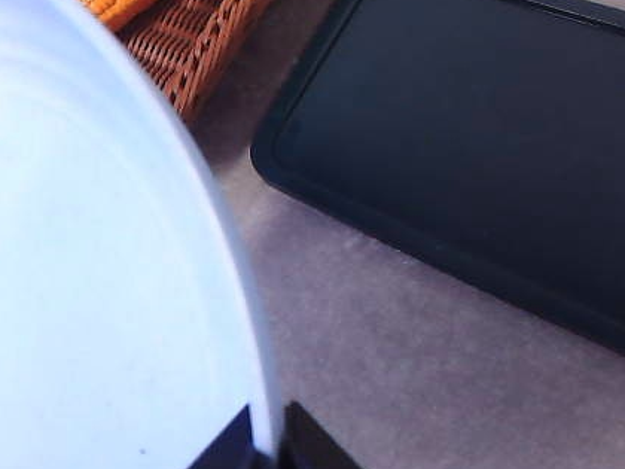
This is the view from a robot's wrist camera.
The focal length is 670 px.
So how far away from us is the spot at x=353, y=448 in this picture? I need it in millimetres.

327 mm

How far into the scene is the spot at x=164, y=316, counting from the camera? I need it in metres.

0.142 m

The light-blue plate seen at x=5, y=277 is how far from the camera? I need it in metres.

0.163 m

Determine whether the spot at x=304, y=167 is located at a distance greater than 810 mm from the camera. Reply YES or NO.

NO

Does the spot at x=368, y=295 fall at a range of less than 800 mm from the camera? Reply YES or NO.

YES

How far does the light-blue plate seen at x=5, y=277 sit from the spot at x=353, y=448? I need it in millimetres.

212 mm

